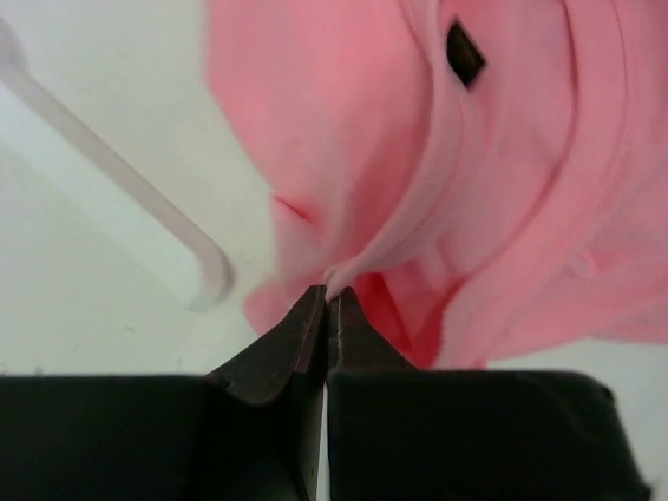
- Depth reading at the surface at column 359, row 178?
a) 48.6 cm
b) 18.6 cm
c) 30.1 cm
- b
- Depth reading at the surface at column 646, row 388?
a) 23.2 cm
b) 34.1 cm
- a
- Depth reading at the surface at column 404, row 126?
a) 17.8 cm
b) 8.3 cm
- a
